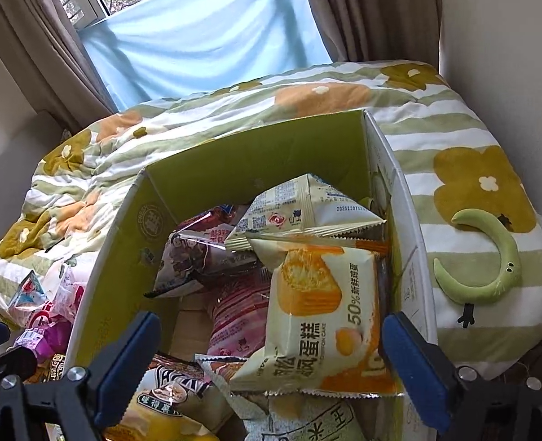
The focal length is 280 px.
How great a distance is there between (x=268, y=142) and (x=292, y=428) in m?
0.238

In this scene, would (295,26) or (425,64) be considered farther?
(295,26)

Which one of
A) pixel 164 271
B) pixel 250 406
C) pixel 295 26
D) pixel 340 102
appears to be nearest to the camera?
pixel 250 406

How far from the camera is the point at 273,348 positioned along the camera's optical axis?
135 mm

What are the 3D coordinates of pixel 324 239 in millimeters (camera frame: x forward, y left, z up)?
(183, -36, -13)

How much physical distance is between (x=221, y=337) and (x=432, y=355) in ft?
0.546

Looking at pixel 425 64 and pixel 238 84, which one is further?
pixel 238 84

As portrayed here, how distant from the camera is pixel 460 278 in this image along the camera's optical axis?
384mm

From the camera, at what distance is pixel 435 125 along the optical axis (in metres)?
0.607

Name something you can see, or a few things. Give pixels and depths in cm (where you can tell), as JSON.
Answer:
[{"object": "pale yellow cake packet", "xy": [314, 314], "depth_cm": 13.7}, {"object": "box", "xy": [224, 156], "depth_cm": 27.7}, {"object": "green plush toy", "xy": [509, 259]}]

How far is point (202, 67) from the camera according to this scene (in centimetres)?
127.7

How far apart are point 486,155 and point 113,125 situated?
1457 millimetres

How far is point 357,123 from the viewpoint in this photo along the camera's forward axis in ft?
0.753

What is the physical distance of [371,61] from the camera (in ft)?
3.167

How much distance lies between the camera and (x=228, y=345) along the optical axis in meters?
0.196

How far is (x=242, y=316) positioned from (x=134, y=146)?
3.223ft

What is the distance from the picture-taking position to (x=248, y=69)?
1.282 metres

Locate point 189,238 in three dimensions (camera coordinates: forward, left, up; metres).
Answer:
(0.224, 0.068, -0.015)
